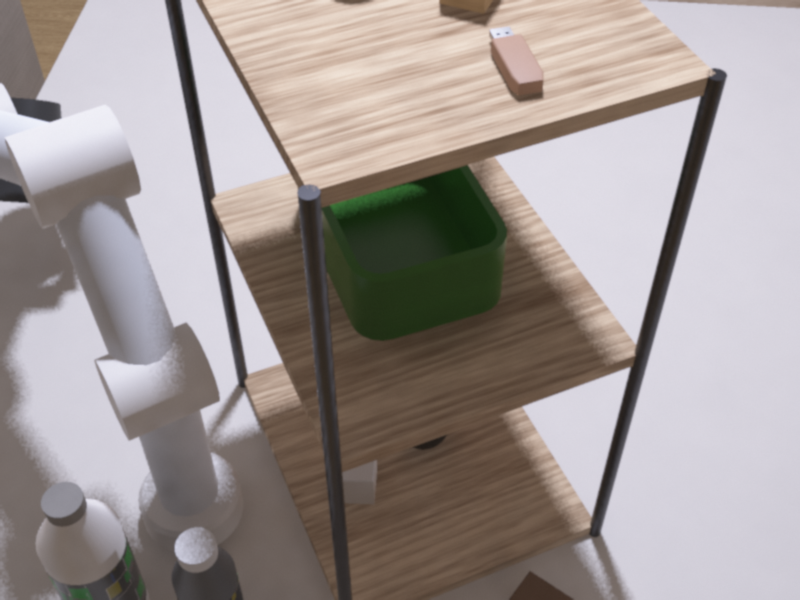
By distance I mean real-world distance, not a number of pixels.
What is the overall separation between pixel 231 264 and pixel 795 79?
0.78 meters

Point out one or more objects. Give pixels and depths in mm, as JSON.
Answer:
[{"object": "bin", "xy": [412, 239], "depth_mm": 830}, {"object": "bottle", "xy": [204, 568], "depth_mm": 778}]

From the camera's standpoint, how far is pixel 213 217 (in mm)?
880

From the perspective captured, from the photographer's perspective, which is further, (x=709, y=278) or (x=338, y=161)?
(x=709, y=278)

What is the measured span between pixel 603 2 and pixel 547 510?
0.49 meters

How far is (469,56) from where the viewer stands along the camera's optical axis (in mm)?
588

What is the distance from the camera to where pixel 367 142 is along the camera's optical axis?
54.0 centimetres

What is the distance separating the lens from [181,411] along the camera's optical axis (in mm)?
802

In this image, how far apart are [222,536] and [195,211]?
43.4 centimetres

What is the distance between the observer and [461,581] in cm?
90.5

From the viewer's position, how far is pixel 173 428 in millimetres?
824

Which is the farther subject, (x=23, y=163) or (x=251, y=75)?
(x=23, y=163)

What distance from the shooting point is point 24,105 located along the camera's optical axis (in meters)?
1.08

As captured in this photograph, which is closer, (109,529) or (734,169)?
(109,529)

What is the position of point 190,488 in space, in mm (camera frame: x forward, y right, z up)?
(889, -176, -158)

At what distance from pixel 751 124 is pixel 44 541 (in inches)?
38.25

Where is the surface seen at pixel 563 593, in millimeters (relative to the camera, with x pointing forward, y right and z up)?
(880, 136, -244)

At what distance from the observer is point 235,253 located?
826 millimetres
